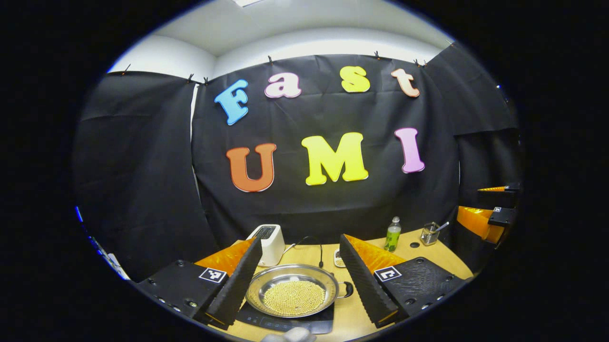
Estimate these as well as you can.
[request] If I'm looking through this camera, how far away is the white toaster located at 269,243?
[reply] 21.4 inches, roughly.
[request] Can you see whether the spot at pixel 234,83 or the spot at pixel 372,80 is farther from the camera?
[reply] The spot at pixel 234,83, it's more distant.
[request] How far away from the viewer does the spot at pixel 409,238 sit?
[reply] It's 23.9 inches away.
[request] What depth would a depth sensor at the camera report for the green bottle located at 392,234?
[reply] Approximately 20.4 inches.
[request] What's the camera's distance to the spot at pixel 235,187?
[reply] About 32.9 inches.
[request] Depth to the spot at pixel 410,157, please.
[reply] About 27.1 inches.
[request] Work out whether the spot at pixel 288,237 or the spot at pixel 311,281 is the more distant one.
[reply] Probably the spot at pixel 288,237.
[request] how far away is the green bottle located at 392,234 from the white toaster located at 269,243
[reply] It comes to 20.4 inches.
